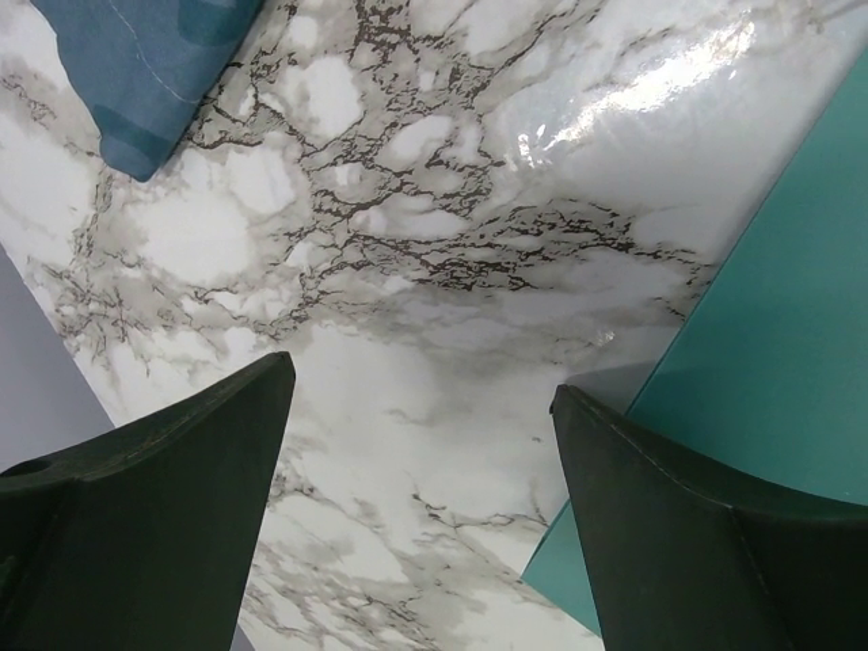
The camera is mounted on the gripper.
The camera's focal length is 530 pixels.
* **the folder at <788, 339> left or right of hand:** right
